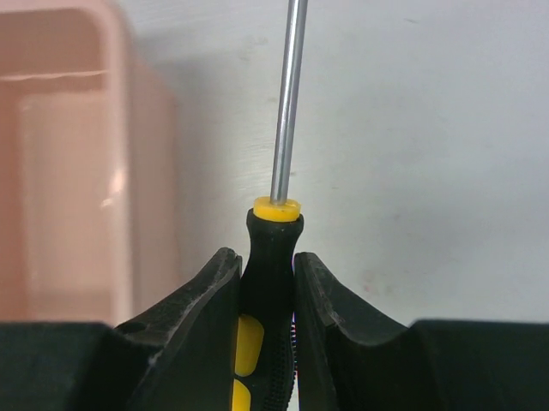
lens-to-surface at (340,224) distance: 35 centimetres
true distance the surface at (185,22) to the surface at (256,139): 13 centimetres
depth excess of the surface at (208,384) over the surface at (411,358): 4 centimetres
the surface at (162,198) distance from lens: 32 centimetres
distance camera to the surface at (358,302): 9 centimetres
